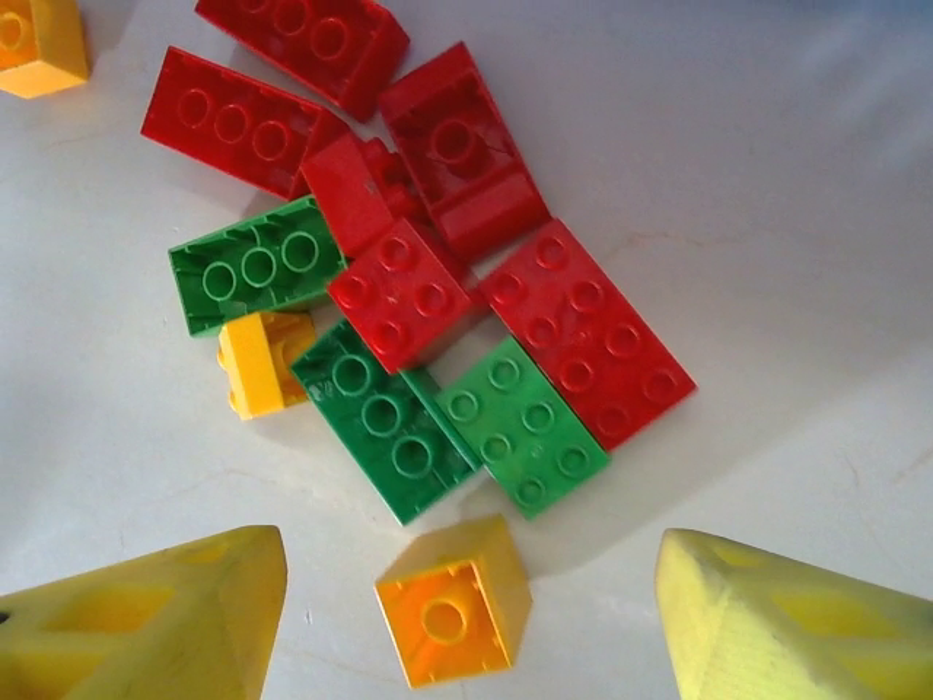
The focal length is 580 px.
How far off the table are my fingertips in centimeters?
9.8 cm.
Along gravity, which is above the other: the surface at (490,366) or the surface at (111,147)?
The surface at (490,366).
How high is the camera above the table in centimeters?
18.7 cm.
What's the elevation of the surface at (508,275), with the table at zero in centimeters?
2.2 cm.
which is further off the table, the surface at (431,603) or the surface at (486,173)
The surface at (431,603).
